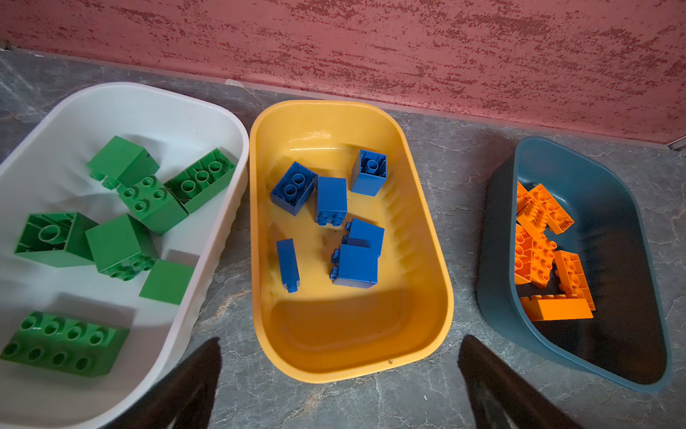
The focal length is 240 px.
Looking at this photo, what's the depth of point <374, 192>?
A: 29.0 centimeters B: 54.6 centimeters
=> A
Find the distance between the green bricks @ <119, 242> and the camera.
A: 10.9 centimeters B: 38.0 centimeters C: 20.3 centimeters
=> C
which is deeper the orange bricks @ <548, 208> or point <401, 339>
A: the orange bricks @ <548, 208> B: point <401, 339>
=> A
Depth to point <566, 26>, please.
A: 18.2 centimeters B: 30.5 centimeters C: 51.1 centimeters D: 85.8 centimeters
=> B
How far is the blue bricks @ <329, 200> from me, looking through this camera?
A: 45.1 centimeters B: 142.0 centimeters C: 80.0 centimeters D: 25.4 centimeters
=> D
